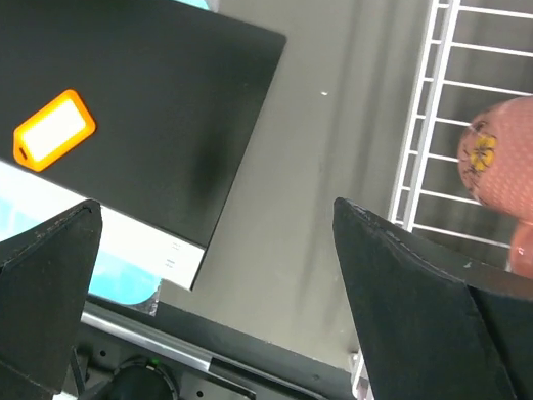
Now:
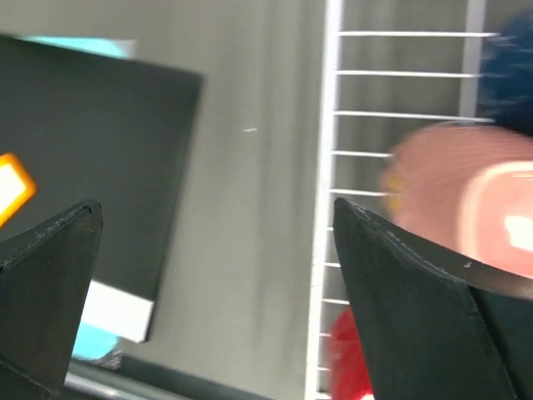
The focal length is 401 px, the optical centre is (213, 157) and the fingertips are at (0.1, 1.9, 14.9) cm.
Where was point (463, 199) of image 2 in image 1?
out of view
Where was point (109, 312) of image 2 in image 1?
[159, 256]
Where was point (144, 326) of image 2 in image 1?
[194, 273]
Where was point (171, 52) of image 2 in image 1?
[255, 9]
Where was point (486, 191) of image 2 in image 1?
out of view
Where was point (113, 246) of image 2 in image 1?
[170, 191]
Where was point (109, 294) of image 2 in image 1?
[161, 238]
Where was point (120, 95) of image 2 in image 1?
[196, 44]
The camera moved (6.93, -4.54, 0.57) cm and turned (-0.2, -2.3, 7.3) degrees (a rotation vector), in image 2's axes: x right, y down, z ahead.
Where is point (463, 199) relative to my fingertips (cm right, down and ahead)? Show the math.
Match in image 1: out of view, so can't triangulate
Depth: about 16.2 cm
Right of the camera = (x - centre x) * depth / focal length = (463 - 213) * 16.2 / 401 = 10.1 cm
Down from the camera = (y - centre y) * depth / focal length = (199 - 157) * 16.2 / 401 = 1.7 cm
From the fingertips = (right, down, depth) - fingertips = (10.1, 1.7, 16.2) - (0.1, 1.9, 14.9) = (10.0, -0.2, 1.3) cm
Between the fingers? no
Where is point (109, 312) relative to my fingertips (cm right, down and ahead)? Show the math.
Match in image 1: (159, 256)
Lens distortion: small
With the camera's turn undone = (159, 256) rotated by (0.2, 2.3, -7.3) degrees = (188, 259)
Shift in x = 188 - 109 = 79 px
Pixels from centre = 188 - 213 = -25 px
Depth = (focal length * move right - pixels from centre * move ahead) / shift = (401 * 6.93 - (-25) * 0.57) / 79 = (2778.93 - (-14.25)) / 79 = 2793.18 / 79 = 35.4 cm
Right of the camera: about -9.1 cm
Down from the camera: about 13.8 cm
From the fingertips = (right, down, depth) - fingertips = (-9.1, 13.8, 35.4) - (0.1, 1.9, 14.9) = (-9.2, 11.9, 20.5) cm
Between the fingers? no
